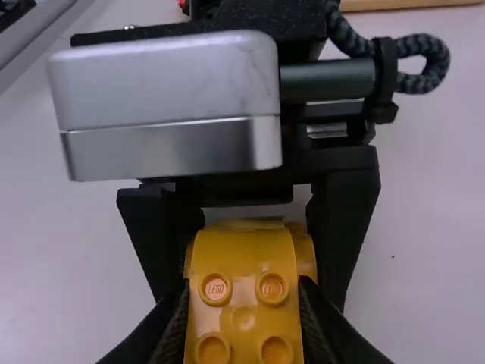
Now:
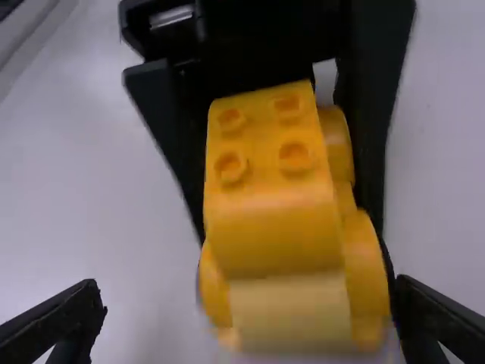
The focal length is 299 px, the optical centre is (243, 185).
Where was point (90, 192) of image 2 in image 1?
[35, 279]
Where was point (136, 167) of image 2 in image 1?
[93, 256]
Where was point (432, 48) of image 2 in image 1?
[394, 181]
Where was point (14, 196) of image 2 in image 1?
out of view
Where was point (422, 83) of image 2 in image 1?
[384, 219]
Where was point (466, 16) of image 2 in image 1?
[423, 155]
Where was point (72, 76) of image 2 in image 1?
[35, 121]
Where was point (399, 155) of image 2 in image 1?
[358, 298]
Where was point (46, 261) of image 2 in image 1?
out of view
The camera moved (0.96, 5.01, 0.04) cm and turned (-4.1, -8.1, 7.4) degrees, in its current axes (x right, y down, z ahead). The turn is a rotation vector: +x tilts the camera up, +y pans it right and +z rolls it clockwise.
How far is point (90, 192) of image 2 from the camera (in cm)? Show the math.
In image 1: (35, 279)
Lens distortion: small
With the camera's turn undone = (35, 279) rotated by (4.1, 8.1, -7.4) degrees = (107, 270)
Disparity in y = 270 - 192 = 78 px
Pixels from centre = 270 - 185 = 85 px
Depth = (focal length * move down - pixels from centre * move ahead) / disparity = (299 * 5.01 - 85 * 0.04) / 78 = (1497.99 - 3.4) / 78 = 1494.59 / 78 = 19.2 cm
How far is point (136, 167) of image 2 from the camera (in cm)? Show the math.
In image 1: (93, 256)
Lens distortion: small
With the camera's turn undone = (93, 256) rotated by (4.1, 8.1, -7.4) degrees = (153, 245)
Disparity in y = 245 - 167 = 78 px
Pixels from centre = 245 - 185 = 60 px
Depth = (focal length * move down - pixels from centre * move ahead) / disparity = (299 * 5.01 - 60 * 0.04) / 78 = (1497.99 - 2.4) / 78 = 1495.59 / 78 = 19.2 cm
